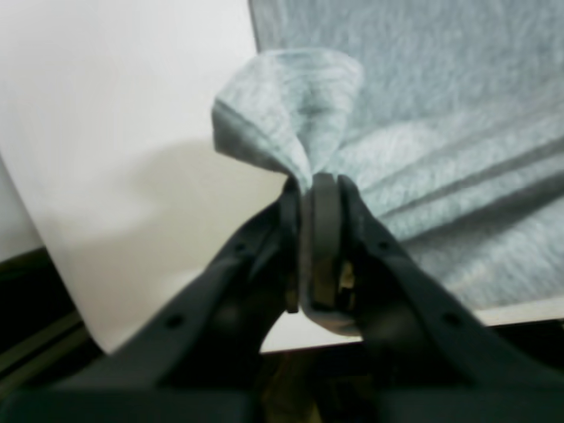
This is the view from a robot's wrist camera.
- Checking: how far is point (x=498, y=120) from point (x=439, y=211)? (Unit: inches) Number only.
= 2.3
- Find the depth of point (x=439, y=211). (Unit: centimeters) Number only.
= 17.8
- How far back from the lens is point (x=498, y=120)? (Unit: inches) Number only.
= 6.4
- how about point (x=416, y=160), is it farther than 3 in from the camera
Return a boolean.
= true
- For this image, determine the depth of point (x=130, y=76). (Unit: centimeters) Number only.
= 27.3
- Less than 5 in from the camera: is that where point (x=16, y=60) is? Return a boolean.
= false
